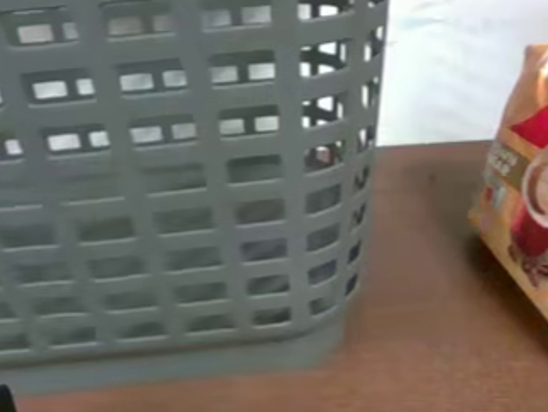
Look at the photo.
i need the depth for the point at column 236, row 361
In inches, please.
About 12.8 inches.

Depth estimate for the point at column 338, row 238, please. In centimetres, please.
28.0 centimetres from the camera.

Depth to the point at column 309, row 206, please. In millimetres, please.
It's 272 millimetres away.

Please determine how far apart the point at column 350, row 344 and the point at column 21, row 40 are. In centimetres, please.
Around 24.5 centimetres.

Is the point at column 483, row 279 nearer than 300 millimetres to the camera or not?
No.

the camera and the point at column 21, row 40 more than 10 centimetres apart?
Yes.

